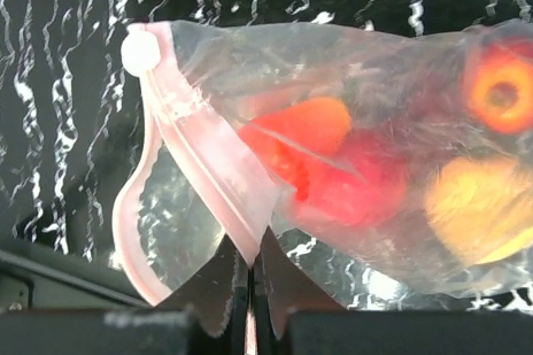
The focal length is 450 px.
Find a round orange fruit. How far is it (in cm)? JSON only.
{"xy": [487, 206], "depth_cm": 37.1}
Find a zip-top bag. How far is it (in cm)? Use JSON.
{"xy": [378, 51], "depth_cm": 38.1}
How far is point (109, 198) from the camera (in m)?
0.49
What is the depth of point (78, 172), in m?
0.50
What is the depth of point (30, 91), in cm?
50.5
